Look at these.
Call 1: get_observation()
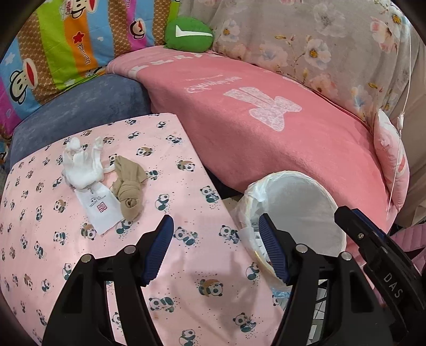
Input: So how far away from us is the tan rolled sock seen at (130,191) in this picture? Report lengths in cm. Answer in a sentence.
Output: Looking through the camera, the tan rolled sock seen at (130,191) is about 22.5 cm away.
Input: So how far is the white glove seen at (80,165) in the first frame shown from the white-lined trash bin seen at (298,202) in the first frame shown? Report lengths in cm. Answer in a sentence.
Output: Taking depth into account, the white glove seen at (80,165) in the first frame shown and the white-lined trash bin seen at (298,202) in the first frame shown are 49.3 cm apart.
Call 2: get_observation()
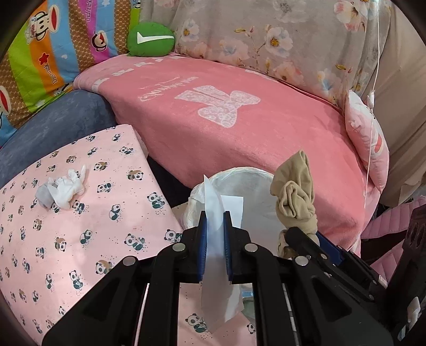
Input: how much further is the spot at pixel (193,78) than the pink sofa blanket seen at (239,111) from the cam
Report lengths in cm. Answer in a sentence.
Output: The extra depth of the spot at pixel (193,78) over the pink sofa blanket seen at (239,111) is 13.3 cm.
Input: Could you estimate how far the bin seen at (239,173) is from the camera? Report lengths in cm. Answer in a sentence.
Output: The distance between the lens and the bin seen at (239,173) is 35.4 cm.
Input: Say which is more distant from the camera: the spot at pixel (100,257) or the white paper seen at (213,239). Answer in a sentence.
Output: Given the spot at pixel (100,257) and the white paper seen at (213,239), the farther one from the lens is the spot at pixel (100,257).
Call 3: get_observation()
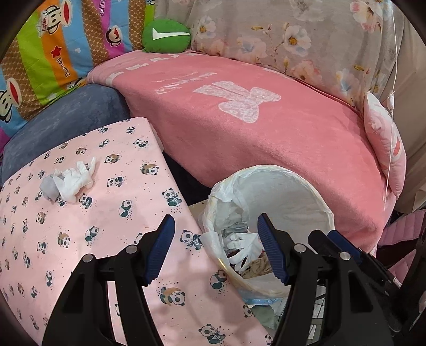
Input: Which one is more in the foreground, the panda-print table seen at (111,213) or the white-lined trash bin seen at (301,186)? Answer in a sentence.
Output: The panda-print table seen at (111,213) and the white-lined trash bin seen at (301,186) differ in depth, and the closer of them is the panda-print table.
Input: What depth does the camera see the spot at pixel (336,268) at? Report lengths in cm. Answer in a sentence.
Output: Seen from the camera, the spot at pixel (336,268) lies at a depth of 5.6 cm.
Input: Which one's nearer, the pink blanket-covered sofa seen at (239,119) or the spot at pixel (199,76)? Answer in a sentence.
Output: Between the pink blanket-covered sofa seen at (239,119) and the spot at pixel (199,76), the lens is nearest to the pink blanket-covered sofa seen at (239,119).
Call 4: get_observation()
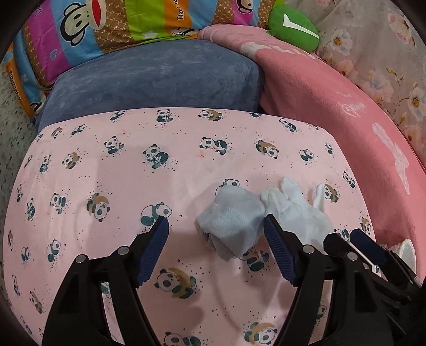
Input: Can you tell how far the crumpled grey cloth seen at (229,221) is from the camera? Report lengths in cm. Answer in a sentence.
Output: The crumpled grey cloth seen at (229,221) lies at roughly 11.8 cm from the camera.
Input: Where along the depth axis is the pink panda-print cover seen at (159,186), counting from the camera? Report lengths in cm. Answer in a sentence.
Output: The pink panda-print cover seen at (159,186) appears at a camera distance of 16.7 cm.
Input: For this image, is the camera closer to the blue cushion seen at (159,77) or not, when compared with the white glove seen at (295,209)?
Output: nope
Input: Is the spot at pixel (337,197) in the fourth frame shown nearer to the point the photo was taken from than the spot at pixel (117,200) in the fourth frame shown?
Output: nope
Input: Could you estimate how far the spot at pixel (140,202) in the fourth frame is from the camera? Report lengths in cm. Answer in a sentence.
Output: Seen from the camera, the spot at pixel (140,202) in the fourth frame lies at a depth of 15.5 cm.
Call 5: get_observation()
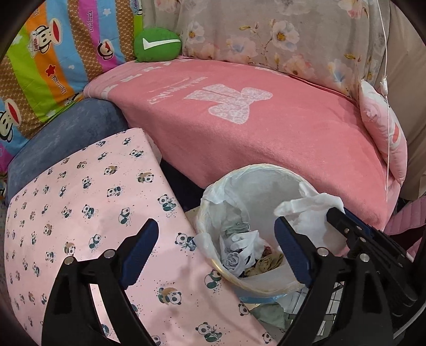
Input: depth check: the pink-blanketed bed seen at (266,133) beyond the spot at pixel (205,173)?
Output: nope
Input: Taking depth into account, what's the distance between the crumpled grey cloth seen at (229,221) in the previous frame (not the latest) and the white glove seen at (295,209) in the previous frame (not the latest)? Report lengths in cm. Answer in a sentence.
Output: The estimated distance from the white glove seen at (295,209) in the previous frame (not the latest) to the crumpled grey cloth seen at (229,221) in the previous frame (not the latest) is 7.3 cm.
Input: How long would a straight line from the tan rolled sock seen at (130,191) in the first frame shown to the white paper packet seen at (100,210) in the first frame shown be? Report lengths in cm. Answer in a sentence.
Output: The distance from the tan rolled sock seen at (130,191) in the first frame shown to the white paper packet seen at (100,210) in the first frame shown is 7.3 cm.
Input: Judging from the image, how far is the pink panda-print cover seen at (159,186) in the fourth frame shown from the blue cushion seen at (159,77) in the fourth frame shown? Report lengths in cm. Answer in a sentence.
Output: distance from the pink panda-print cover seen at (159,186) in the fourth frame shown to the blue cushion seen at (159,77) in the fourth frame shown is roughly 30.5 cm
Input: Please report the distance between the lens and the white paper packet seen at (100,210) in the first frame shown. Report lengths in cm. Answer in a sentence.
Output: The distance from the camera to the white paper packet seen at (100,210) in the first frame shown is 22.0 cm.
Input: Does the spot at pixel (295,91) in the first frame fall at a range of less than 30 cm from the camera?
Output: nope
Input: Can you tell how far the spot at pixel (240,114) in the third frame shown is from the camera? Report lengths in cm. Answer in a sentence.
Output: The spot at pixel (240,114) in the third frame shown sits 38.2 cm from the camera.
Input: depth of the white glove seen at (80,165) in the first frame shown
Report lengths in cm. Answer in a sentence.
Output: The range from the camera to the white glove seen at (80,165) in the first frame shown is 21.5 cm.
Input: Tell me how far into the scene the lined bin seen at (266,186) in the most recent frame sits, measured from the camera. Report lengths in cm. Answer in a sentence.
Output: Relative to the camera, the lined bin seen at (266,186) in the most recent frame sits at a depth of 36.0 cm.
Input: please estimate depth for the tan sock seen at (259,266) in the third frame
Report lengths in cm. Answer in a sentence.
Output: The depth of the tan sock seen at (259,266) in the third frame is 37.5 cm.
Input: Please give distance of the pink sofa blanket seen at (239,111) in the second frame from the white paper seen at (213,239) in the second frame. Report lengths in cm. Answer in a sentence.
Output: The Euclidean distance from the pink sofa blanket seen at (239,111) in the second frame to the white paper seen at (213,239) in the second frame measures 42.3 cm.
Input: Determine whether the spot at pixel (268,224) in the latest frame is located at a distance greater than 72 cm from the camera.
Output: nope
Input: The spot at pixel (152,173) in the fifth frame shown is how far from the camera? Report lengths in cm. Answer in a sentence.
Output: From where the picture was taken, the spot at pixel (152,173) in the fifth frame shown is about 32.1 cm away.
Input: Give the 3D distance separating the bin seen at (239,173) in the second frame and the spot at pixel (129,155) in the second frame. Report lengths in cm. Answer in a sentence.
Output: The actual distance between the bin seen at (239,173) in the second frame and the spot at pixel (129,155) in the second frame is close to 26.0 cm.
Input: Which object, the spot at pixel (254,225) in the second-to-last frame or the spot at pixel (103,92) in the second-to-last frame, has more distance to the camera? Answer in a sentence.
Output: Of the spot at pixel (254,225) in the second-to-last frame and the spot at pixel (103,92) in the second-to-last frame, the one with the larger depth is the spot at pixel (103,92) in the second-to-last frame.
